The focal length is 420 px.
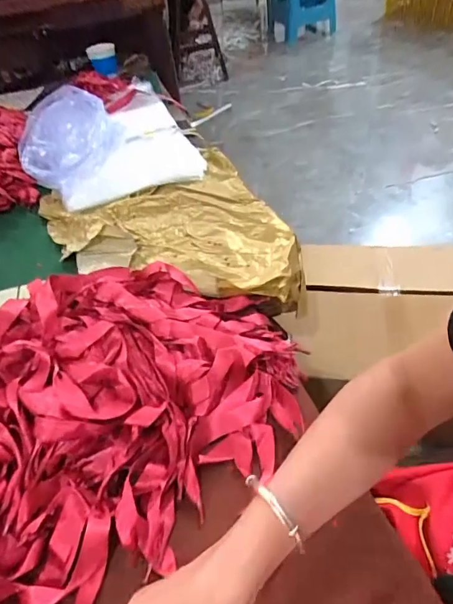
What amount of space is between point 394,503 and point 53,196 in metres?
0.712

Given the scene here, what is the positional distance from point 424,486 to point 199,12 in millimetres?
2511

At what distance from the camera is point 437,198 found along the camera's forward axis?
157.4cm

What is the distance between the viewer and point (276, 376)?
47.3cm

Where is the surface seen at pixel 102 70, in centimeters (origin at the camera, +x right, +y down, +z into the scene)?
(-31.4, -58.8, 106.9)

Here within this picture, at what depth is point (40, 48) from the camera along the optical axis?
4.075 ft

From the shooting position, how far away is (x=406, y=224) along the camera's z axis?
1567mm

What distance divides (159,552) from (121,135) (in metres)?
0.753

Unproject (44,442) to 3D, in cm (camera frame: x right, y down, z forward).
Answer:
(-17.0, 13.1, 39.4)

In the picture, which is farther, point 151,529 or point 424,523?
point 424,523

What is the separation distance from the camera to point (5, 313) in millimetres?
461

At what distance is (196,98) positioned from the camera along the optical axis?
225.2 centimetres

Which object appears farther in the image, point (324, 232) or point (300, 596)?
point (324, 232)

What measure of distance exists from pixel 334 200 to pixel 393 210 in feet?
0.724

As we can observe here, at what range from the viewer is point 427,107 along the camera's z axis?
6.872 ft

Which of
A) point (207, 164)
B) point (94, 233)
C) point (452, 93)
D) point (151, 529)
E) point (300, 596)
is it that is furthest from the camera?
point (452, 93)

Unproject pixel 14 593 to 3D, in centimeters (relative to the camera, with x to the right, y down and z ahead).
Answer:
(-17.4, 23.8, 34.4)

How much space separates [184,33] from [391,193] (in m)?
1.548

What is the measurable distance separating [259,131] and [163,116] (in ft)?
4.275

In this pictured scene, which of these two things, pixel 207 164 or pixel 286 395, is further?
pixel 207 164

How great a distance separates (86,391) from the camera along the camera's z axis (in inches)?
16.33

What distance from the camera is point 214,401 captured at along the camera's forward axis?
0.427 meters

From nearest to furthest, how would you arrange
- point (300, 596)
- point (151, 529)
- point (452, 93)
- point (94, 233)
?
point (300, 596) → point (151, 529) → point (94, 233) → point (452, 93)
